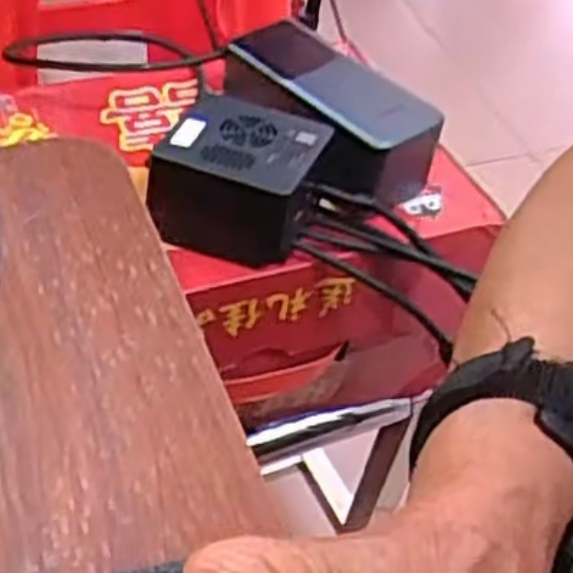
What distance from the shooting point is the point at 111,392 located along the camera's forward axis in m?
0.341

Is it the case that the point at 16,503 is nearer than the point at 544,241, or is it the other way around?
the point at 16,503

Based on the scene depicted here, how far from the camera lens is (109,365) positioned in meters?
0.352

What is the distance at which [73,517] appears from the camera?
0.297 m

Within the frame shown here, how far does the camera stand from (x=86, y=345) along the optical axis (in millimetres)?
356

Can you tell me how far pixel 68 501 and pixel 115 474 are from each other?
0.063 feet

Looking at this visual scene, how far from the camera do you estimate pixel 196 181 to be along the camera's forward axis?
0.477 metres

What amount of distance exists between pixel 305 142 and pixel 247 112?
0.126 feet

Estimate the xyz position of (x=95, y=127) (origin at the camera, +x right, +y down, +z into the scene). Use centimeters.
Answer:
(-11.5, -9.4, 56.5)

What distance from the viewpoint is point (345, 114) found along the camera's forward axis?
521 mm

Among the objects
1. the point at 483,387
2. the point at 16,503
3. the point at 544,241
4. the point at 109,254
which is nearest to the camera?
the point at 483,387

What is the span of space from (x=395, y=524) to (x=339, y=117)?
13.31 inches

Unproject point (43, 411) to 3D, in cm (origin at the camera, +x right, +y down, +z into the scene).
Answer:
(-8.8, 4.5, 33.1)

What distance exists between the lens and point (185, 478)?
0.312 meters

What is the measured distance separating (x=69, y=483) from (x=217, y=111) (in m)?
0.261

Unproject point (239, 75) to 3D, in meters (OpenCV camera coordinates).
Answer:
(-0.029, -0.121, 0.568)

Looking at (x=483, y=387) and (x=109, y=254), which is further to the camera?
(x=109, y=254)

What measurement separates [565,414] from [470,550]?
7.0 centimetres

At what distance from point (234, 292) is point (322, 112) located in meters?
0.109

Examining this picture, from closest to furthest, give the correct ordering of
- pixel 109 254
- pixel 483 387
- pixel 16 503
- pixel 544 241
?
pixel 483 387, pixel 16 503, pixel 544 241, pixel 109 254

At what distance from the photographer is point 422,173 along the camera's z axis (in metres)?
0.542

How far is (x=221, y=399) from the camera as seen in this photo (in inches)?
13.53
